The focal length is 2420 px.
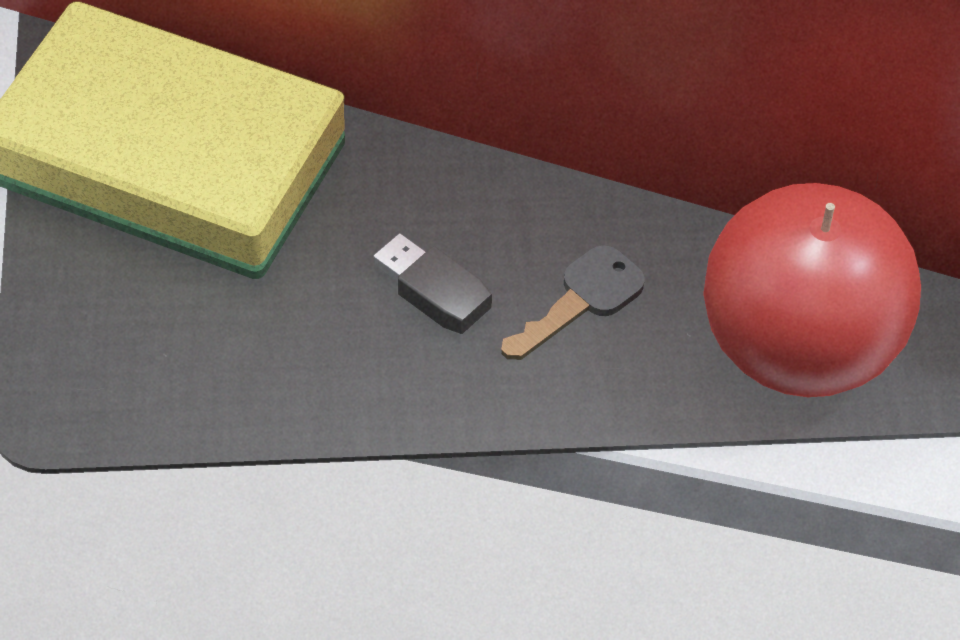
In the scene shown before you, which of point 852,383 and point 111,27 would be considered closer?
point 852,383

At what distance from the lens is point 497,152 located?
778 millimetres

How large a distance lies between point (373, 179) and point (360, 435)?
97 millimetres

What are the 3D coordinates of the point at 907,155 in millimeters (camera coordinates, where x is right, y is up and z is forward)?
(126, 49, 716)

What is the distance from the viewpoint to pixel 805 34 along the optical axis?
2.270 ft

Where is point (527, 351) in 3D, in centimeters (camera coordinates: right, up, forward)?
(1.4, -0.9, 72.8)

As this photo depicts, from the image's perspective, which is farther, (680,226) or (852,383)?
(680,226)

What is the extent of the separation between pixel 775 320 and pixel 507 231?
109 millimetres

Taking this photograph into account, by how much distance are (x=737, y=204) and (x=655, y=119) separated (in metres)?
0.041

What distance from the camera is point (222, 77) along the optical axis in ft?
2.497

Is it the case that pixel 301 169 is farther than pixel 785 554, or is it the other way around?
pixel 785 554

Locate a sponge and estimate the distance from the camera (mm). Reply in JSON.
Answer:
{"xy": [167, 138], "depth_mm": 746}

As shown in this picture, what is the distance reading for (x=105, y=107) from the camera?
0.753 metres

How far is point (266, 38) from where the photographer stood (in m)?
0.775

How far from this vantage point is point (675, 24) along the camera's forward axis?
0.707m

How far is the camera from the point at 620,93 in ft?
2.422

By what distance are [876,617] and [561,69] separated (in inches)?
38.89

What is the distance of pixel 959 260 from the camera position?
745mm

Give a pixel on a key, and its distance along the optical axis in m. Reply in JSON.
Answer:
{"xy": [582, 296], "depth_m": 0.740}
